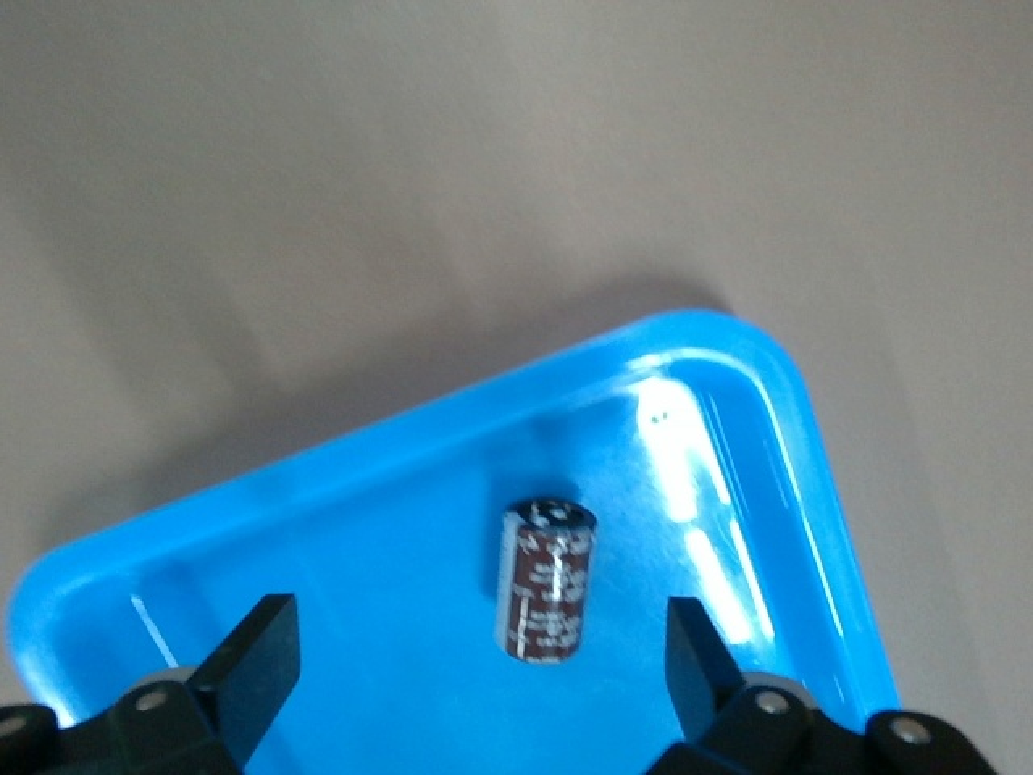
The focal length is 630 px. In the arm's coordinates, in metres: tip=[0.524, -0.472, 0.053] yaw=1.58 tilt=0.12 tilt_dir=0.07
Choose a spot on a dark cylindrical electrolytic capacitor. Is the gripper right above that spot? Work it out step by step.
Dark cylindrical electrolytic capacitor: at (547, 582)
Going straight down, the gripper lands at: (491, 537)
Offset right in the picture ≈ 0.019 m
Offset up in the picture ≈ -0.003 m
Picture right, in the arm's axes = (cos(yaw), sin(yaw)) = (cos(1.58), sin(1.58)) = (-0.009, 1.000)
Picture up, in the arm's axes = (-sin(yaw), cos(yaw)) = (-1.000, -0.009)
Move = offset right × picture right + offset up × picture up = 0.019 × (-0.009, 1.000) + (-0.003) × (-1.000, -0.009) = (0.003, 0.019) m
Target = tip + move = (0.524, -0.472) + (0.003, 0.019) = (0.527, -0.453) m
Distance to move = √(0.003² + 0.019²) = 0.019 m
Lined up (within 0.02 m)? 0.019 < 0.02, so yes
